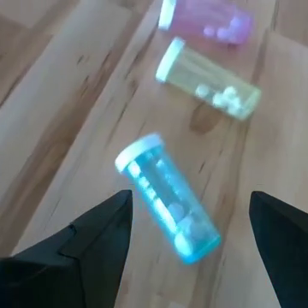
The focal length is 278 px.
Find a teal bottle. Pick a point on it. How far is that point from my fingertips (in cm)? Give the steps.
Where the fingertips would meet: at (196, 204), depth ~ 11.0 cm
Teal bottle: at (169, 198), depth ~ 14.0 cm
Forward = object depth - fingertip depth = 14.0 - 11.0 = 3.0 cm
Right of the fingertips ~ -1.1 cm
Down from the fingertips ~ 0.2 cm
Straight-line distance = sqrt(forward**2 + right**2 + down**2) = sqrt(3.0**2 + (-1.1)**2 + 0.2**2) = 3.2 cm
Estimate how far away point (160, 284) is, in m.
0.134
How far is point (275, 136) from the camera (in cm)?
18.2
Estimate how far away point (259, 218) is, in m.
0.097
